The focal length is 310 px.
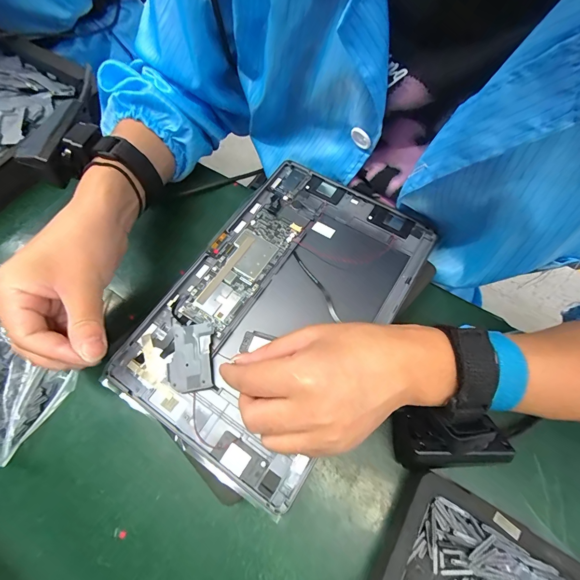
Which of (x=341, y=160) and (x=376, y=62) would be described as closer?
(x=376, y=62)

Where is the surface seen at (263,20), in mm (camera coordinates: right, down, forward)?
(-21, -211, 246)

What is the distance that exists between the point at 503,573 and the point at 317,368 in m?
0.179

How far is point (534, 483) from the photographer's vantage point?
225 mm

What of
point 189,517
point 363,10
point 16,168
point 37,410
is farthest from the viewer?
point 16,168

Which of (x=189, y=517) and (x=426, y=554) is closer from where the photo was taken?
(x=426, y=554)

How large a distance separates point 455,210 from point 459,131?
0.073 metres

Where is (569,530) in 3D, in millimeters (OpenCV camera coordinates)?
(196, 168, 220)

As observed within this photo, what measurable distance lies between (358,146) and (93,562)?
37.3 cm

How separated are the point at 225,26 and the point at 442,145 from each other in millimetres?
223

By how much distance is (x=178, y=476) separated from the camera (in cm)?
23.6

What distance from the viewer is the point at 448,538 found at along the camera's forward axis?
0.667 feet

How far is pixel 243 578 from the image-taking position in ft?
0.690

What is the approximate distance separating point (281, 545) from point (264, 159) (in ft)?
1.155

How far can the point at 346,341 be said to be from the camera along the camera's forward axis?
194 mm

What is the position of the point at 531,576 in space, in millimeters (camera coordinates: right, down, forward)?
(150, 178, 195)

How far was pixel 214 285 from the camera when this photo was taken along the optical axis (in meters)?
0.268

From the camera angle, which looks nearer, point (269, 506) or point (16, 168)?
point (269, 506)

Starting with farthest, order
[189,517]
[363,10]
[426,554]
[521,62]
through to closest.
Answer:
[189,517]
[426,554]
[363,10]
[521,62]

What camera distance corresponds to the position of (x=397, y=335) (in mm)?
205

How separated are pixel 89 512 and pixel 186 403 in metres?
0.104

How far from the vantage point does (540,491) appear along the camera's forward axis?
0.735 feet

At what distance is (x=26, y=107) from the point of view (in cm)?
36.1
